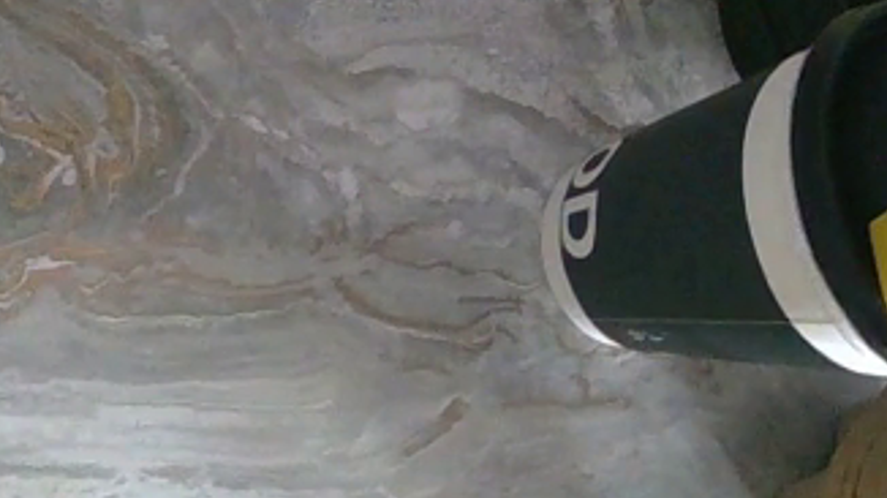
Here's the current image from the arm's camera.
Which image half, left or right, should the arm drop a lid in so it shares a side with the black cup @ [708, 238]?
right
If the gripper was sweeping leftward in the camera view to line up with the black cup @ [708, 238] and stopped now, which describes its error, stopped short or overshot?
overshot
